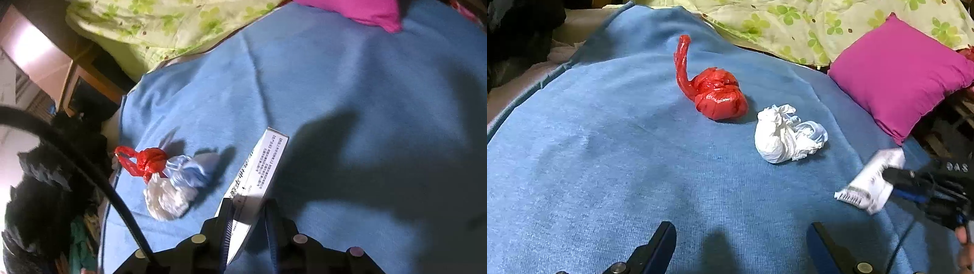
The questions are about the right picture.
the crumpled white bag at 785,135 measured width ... 2 in
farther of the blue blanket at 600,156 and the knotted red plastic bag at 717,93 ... the knotted red plastic bag
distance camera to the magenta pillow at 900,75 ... 15 in
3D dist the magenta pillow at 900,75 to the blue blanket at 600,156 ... 24 in
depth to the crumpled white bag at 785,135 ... 8 in
